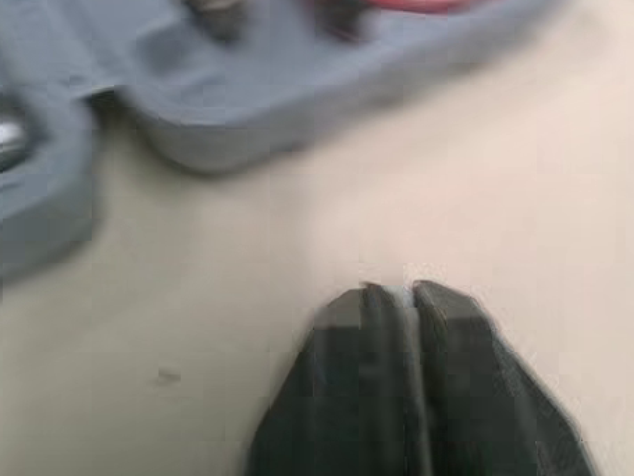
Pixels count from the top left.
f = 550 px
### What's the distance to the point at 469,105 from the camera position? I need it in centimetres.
13.6 cm

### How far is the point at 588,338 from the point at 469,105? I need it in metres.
0.065 m

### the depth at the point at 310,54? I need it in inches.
5.1 in

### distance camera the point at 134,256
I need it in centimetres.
11.0 cm

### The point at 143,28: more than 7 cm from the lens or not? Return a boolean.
true

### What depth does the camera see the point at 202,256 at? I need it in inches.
4.4 in

